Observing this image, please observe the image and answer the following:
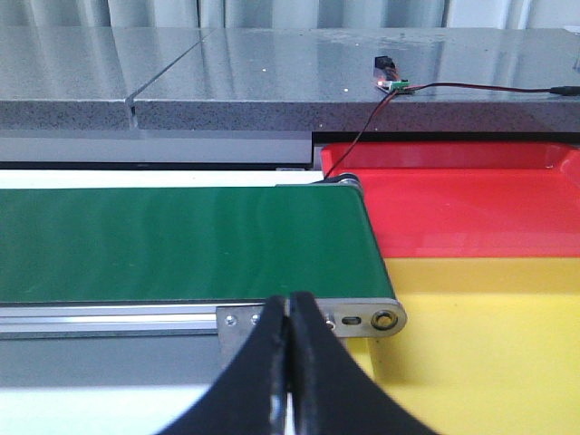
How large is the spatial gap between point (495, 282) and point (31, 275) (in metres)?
0.35

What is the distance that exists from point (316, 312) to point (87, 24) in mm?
1294

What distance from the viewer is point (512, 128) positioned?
21.56 inches

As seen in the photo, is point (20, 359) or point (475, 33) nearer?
point (20, 359)

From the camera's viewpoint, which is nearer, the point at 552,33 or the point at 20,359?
the point at 20,359

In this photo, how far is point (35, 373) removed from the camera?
1.027 ft

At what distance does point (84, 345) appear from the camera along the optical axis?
336mm

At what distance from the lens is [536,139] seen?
580 mm

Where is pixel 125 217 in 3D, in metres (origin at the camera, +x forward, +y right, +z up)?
(0.358, -0.129, -0.008)

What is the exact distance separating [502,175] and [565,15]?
80.3 cm

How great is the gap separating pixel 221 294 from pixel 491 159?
1.461 ft

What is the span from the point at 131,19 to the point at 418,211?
99.0 centimetres

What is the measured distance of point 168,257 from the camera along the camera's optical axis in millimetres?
310

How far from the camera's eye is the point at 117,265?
0.998 feet

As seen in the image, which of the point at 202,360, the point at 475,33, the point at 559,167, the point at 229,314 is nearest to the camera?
the point at 229,314

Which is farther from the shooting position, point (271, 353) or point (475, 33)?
point (475, 33)

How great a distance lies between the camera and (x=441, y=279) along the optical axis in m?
0.37

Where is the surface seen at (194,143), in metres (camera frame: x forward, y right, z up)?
(0.590, -0.122, 0.084)

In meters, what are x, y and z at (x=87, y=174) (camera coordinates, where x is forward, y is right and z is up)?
(0.592, -0.263, 0.043)

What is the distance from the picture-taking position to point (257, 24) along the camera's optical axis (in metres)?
1.16

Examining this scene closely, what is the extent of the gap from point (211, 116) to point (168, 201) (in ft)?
0.66

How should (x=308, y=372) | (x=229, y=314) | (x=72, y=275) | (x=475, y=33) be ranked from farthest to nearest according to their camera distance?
1. (x=475, y=33)
2. (x=72, y=275)
3. (x=229, y=314)
4. (x=308, y=372)

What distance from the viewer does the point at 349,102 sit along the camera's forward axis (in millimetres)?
538
